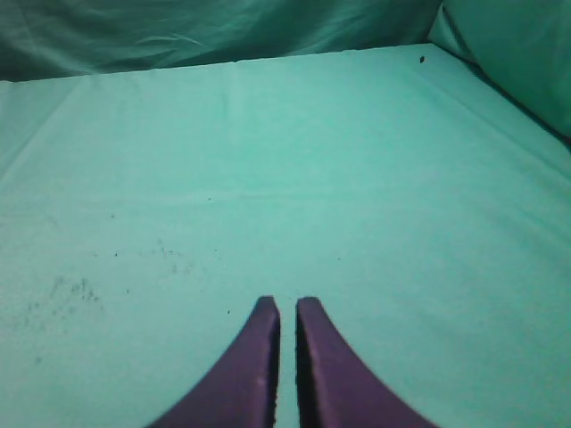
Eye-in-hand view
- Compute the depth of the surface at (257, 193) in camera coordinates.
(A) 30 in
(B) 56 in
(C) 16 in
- (C) 16 in
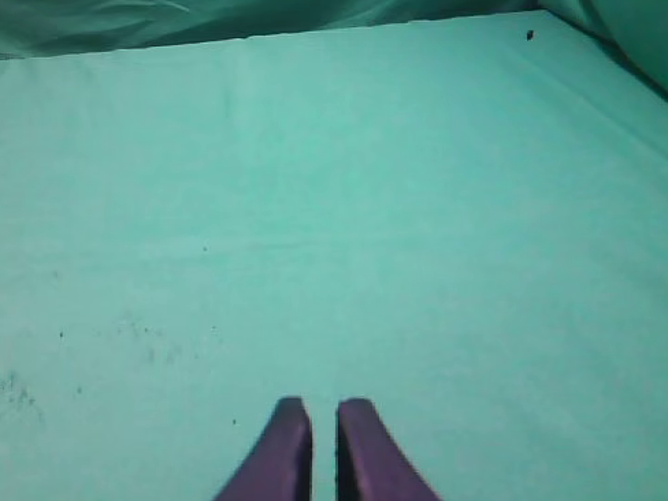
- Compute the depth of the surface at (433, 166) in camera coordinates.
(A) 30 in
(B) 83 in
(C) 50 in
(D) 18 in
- (D) 18 in
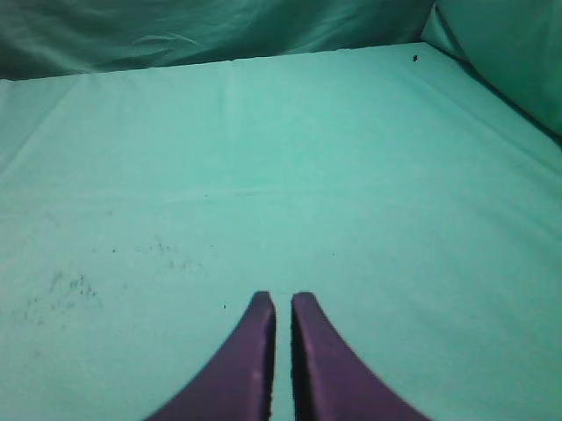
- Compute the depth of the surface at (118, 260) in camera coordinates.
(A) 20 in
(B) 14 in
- (B) 14 in
